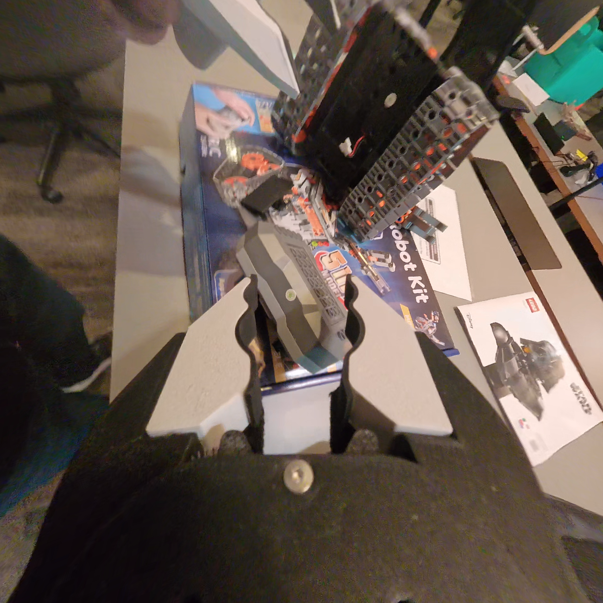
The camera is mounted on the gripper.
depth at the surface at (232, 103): 27.2 centimetres
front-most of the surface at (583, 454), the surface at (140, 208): The surface at (140, 208)
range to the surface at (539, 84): 163.9 centimetres
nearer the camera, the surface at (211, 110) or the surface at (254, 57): The surface at (254, 57)
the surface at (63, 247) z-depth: 110.0 centimetres
